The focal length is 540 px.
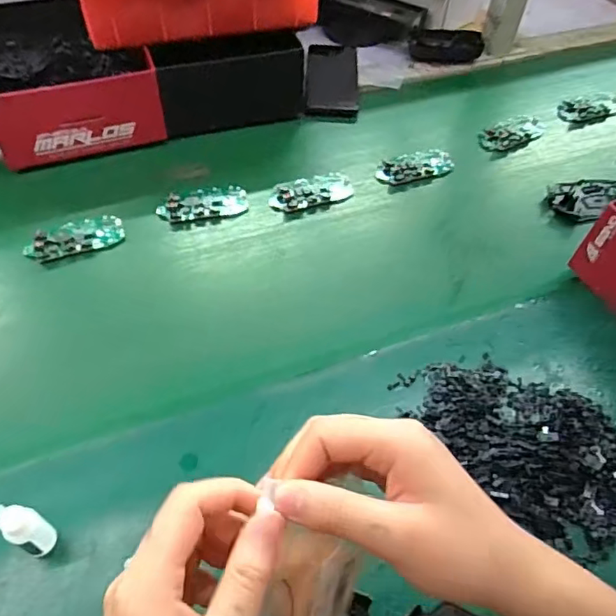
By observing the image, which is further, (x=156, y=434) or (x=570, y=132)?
(x=570, y=132)

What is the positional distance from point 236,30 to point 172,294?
34.3cm

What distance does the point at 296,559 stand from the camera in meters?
0.262

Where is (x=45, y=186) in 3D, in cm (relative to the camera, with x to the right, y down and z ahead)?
(-30.5, -14.1, 63.3)

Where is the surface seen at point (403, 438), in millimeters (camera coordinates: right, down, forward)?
(43, 60, 248)

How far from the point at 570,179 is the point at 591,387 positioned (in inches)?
11.98

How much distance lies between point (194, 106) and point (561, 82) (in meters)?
0.544

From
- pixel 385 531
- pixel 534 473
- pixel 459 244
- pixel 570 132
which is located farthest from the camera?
pixel 570 132

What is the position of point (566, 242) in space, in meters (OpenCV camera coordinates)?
(0.295, -0.075, 0.622)

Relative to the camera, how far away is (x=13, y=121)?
1.949ft

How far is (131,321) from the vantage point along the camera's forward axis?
52.5 cm

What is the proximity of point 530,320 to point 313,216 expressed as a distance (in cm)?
26.1

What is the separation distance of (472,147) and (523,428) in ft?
1.329

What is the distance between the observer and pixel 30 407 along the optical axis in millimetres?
468

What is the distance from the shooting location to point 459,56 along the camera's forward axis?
825 millimetres

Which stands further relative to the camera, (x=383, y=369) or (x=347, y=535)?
(x=383, y=369)

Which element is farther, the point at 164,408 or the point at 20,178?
the point at 20,178

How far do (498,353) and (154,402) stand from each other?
12.47 inches

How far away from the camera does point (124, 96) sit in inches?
24.67

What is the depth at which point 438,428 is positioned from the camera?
45.9 centimetres

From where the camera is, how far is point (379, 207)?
638 millimetres

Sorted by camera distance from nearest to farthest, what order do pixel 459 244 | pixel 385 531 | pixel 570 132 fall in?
1. pixel 385 531
2. pixel 459 244
3. pixel 570 132

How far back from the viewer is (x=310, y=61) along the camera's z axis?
0.883 m
